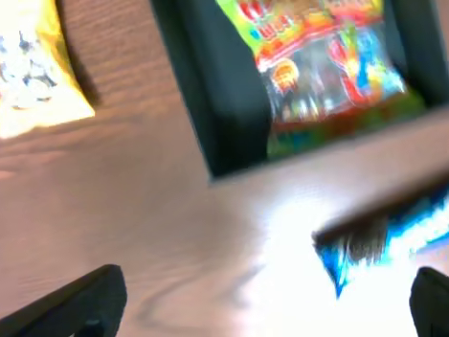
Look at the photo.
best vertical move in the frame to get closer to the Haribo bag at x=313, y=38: up
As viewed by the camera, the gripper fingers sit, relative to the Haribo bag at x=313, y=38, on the left.
